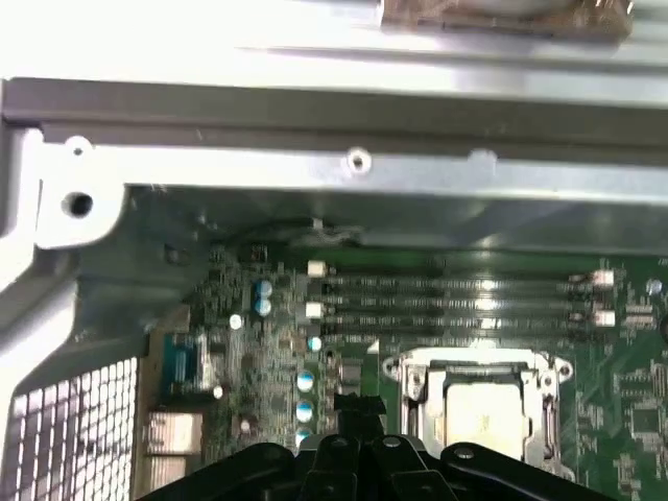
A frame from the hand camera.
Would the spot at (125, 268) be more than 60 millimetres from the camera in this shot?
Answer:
yes
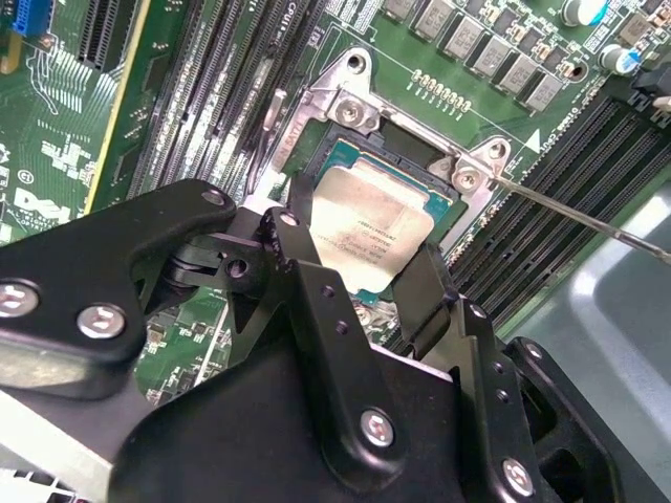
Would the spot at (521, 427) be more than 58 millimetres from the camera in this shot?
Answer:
yes
